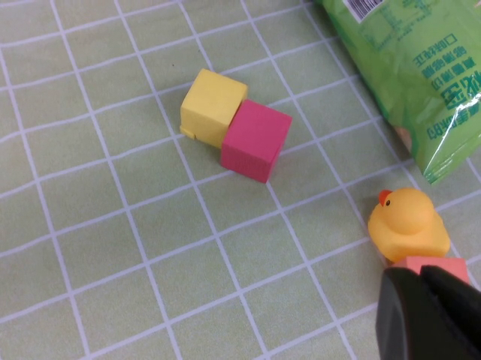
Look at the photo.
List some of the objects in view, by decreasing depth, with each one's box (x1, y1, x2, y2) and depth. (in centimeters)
- green plastic package: [316, 0, 481, 184]; 31.3 cm
- yellow block: [180, 69, 248, 148]; 31.0 cm
- yellow rubber duck: [368, 188, 450, 262]; 28.2 cm

